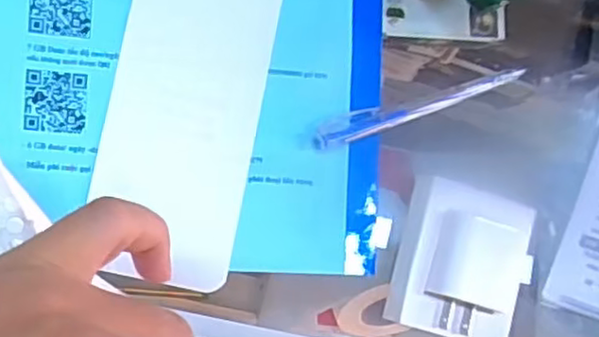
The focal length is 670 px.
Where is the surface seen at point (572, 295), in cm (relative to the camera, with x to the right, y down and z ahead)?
(14.0, 6.9, 39.7)

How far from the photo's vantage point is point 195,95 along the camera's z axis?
32.3cm

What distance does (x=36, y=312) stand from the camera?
16.1 centimetres

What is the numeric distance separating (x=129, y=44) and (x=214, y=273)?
0.12m

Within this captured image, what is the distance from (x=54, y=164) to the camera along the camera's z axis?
0.29 metres

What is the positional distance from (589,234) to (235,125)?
0.663 feet

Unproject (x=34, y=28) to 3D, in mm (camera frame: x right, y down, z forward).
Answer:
(-121, -65, 290)

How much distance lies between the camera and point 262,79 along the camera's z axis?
0.34 m

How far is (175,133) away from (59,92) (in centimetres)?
5.9

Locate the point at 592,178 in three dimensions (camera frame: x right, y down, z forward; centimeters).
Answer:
(15.2, 0.6, 40.6)

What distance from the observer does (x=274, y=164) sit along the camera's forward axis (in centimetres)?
33.7

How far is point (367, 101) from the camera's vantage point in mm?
363

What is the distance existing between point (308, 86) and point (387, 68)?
0.508 ft

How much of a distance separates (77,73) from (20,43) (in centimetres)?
2.9

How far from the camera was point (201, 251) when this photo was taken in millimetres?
315

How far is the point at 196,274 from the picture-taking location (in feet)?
1.03

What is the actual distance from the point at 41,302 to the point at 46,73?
15.8 centimetres

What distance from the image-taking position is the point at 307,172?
0.34m
